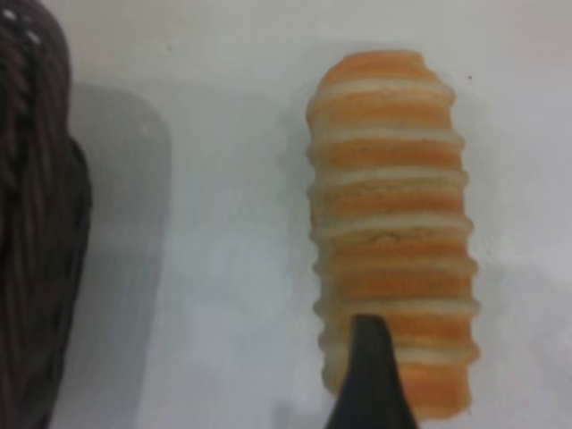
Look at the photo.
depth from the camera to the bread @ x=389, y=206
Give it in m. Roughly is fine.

0.21

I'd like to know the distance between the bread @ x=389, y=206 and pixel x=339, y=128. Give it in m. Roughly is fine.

0.04

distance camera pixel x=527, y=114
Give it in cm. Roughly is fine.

26

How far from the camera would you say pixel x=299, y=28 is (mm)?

274

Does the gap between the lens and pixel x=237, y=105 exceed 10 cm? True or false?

true

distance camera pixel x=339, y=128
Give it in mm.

224

